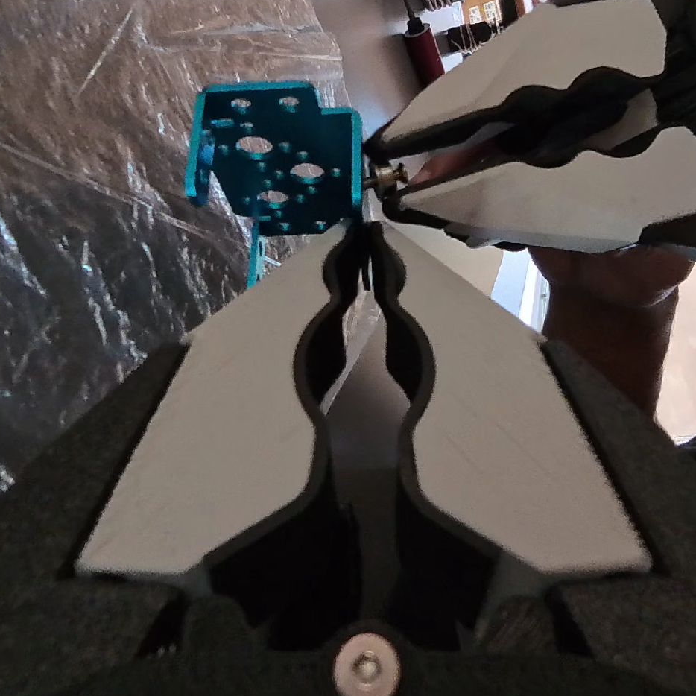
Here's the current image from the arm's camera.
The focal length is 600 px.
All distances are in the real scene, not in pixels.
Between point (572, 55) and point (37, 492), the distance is 14.5 cm.
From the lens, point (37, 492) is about 7.5 cm away.
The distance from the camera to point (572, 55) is 14.0 cm.
